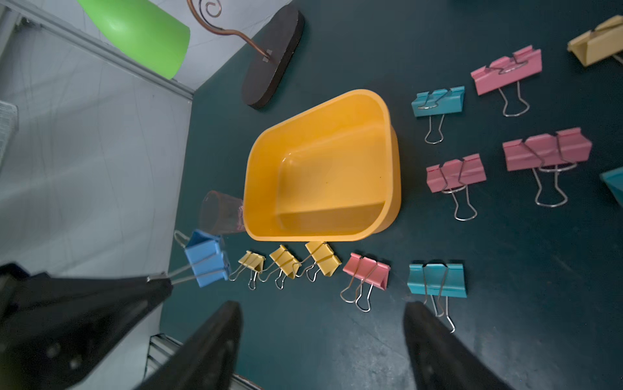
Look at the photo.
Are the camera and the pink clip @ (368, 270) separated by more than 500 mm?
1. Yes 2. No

2

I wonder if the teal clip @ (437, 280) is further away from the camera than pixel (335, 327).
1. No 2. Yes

1

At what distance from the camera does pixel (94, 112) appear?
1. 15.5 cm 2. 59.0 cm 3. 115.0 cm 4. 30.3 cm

2

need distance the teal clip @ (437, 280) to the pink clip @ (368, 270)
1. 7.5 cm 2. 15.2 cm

1

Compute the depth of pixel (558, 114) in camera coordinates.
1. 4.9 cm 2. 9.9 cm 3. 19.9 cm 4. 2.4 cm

3

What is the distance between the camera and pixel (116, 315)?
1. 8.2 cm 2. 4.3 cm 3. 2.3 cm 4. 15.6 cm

4

